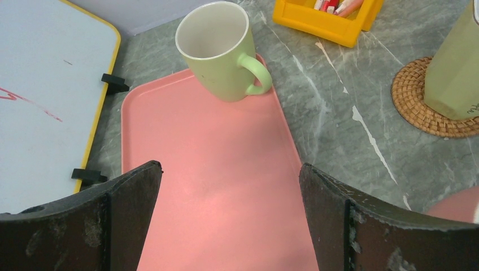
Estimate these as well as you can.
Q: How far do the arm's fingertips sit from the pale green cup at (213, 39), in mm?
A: 205
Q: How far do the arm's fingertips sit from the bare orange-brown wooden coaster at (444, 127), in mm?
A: 253
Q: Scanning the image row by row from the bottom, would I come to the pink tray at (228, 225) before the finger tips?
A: yes
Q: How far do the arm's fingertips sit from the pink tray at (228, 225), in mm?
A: 147
